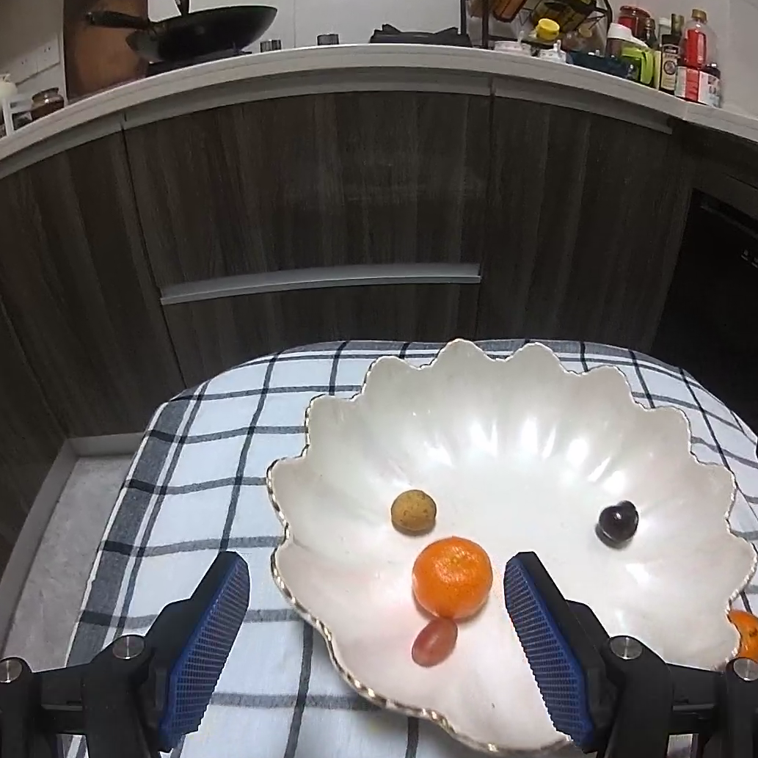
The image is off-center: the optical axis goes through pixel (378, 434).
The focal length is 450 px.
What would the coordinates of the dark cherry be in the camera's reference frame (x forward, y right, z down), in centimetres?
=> (25.7, 15.5, 5.2)
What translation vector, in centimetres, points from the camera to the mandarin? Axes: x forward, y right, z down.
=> (22.1, 3.9, 6.9)
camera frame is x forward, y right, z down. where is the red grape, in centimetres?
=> (21.2, 3.0, 10.2)
